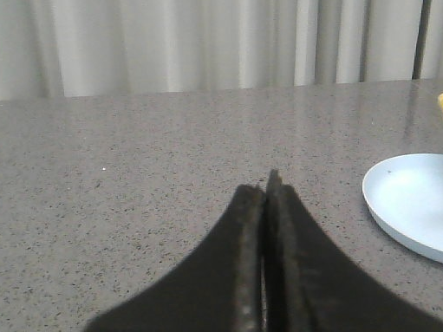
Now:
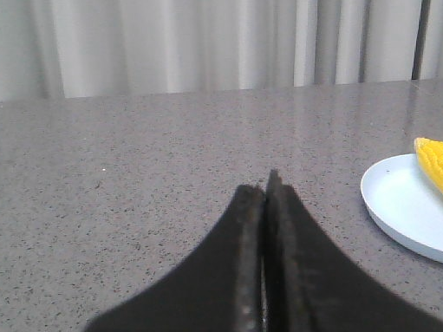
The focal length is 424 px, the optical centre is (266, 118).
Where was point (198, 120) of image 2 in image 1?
[199, 119]
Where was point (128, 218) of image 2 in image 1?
[128, 217]
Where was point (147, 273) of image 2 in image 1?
[148, 273]
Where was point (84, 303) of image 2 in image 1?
[84, 303]
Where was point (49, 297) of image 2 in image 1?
[49, 297]
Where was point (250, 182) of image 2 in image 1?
[250, 182]
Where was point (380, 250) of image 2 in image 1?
[381, 250]
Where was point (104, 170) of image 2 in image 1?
[104, 169]
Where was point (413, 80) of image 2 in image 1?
[414, 79]
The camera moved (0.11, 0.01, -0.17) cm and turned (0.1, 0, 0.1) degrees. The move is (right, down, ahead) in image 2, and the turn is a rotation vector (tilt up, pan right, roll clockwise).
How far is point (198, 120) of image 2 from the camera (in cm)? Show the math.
In image 1: (199, 119)
Lens distortion: small
Corrected for the turn = (199, 119) rotated by (-0.1, 0, -0.1) degrees = (199, 120)
Disparity in x = 199 - 198 = 1 px, too small to triangulate
Estimated depth ≈ 65.9 cm
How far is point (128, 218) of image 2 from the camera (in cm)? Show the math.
In image 1: (128, 217)
Lens distortion: small
Corrected for the turn = (128, 217) rotated by (-0.1, 0, -0.1) degrees = (128, 218)
Disparity in x = 128 - 128 = 0 px, too small to triangulate
Estimated depth ≈ 42.1 cm
